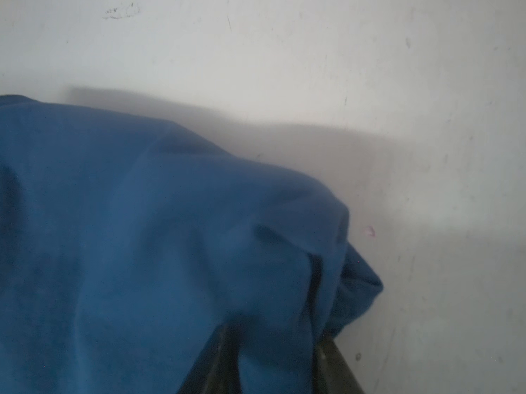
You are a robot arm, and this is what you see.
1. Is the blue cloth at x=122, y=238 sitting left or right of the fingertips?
left
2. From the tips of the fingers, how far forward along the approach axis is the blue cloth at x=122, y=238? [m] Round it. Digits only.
0.02
